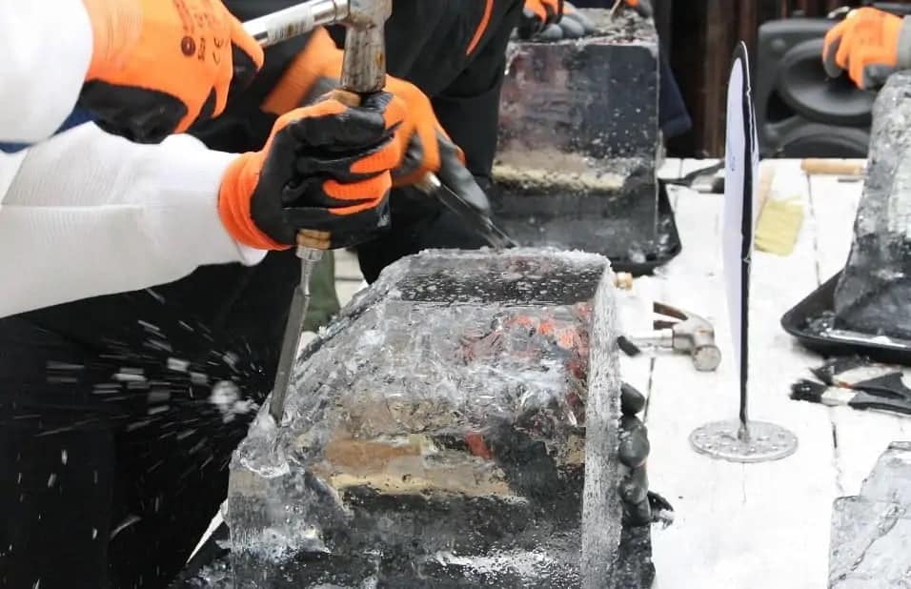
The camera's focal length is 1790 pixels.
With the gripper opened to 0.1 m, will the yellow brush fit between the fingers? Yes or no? yes
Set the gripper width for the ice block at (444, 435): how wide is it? 0.30 m
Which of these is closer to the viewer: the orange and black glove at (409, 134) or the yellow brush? the orange and black glove
